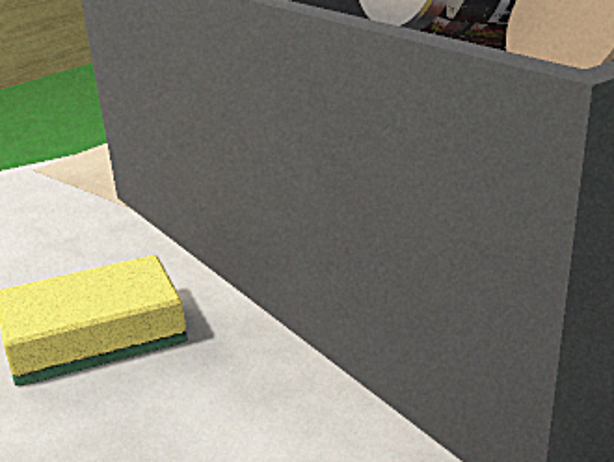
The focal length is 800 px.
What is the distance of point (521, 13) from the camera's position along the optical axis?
0.42 meters

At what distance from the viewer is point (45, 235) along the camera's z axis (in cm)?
55.0

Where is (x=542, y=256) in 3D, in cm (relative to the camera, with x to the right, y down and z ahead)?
(7.7, 0.8, 26.1)

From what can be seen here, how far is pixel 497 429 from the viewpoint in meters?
0.31

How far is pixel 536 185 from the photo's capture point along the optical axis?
0.834 feet

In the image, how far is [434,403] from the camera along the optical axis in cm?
33.7

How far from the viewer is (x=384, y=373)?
0.36 m

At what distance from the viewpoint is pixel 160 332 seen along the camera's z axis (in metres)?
0.41

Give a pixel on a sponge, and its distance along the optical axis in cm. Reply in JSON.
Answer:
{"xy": [90, 319], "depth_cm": 39.9}

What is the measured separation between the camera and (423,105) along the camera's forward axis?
287mm

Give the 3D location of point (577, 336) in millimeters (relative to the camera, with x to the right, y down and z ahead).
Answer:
(92, 36, 270)
